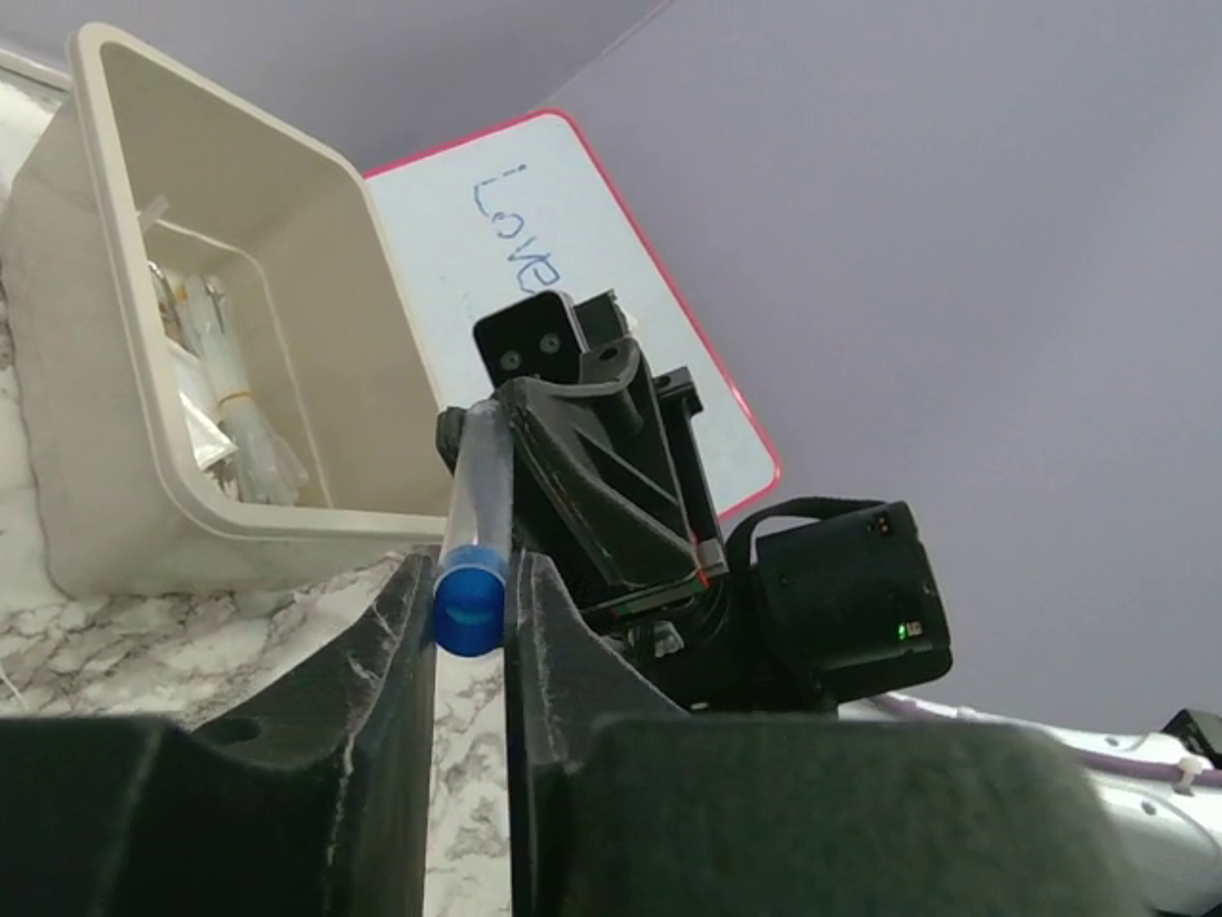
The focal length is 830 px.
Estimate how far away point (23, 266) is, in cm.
45.1
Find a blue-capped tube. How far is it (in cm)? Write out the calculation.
Pixel: (468, 587)
Opposite edges: (447, 525), (510, 531)
Span in the image = sqrt((510 - 447)^2 + (531 - 525)^2) = 63 px
Actual span ≈ 1.1 cm
Distance = focal length * actual span / span in the image = 830 * 1.1 / 63 = 14.5 cm
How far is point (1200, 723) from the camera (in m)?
0.385
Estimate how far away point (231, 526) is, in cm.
34.2
